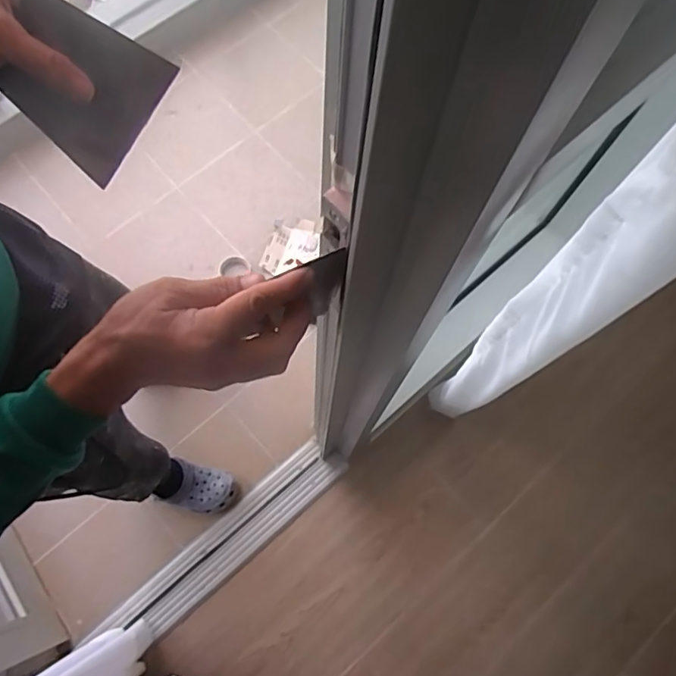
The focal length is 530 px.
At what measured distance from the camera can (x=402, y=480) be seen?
1278 mm

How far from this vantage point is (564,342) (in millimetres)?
712

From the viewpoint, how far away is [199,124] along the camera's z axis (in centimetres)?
161.7

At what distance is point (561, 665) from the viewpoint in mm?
1174

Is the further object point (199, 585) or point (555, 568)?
point (555, 568)

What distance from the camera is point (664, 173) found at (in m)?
0.509

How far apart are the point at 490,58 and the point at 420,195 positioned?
0.223m

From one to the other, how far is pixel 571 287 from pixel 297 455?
0.792 metres

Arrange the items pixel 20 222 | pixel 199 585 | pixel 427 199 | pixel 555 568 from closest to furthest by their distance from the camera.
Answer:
pixel 20 222, pixel 427 199, pixel 199 585, pixel 555 568

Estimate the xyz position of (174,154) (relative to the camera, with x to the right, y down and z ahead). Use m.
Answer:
(-0.482, -0.535, 1.563)

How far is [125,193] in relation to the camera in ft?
4.983

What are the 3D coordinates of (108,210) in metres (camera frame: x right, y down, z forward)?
(-0.656, -0.363, 1.504)

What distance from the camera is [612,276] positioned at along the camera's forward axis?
0.592 m

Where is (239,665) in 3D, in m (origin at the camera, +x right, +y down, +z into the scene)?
(-0.208, 0.694, 1.085)

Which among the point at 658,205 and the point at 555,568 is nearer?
the point at 658,205

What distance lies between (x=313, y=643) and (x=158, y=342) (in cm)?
103.1

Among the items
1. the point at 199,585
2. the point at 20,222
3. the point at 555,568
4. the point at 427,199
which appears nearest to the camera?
the point at 20,222

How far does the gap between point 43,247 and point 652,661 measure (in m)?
1.395

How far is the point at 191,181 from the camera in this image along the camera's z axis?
4.957 feet

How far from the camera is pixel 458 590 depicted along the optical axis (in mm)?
1175

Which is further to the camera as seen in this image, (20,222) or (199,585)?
(199,585)

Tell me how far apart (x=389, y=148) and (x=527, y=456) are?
2.782 feet

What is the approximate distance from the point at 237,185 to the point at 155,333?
4.290ft
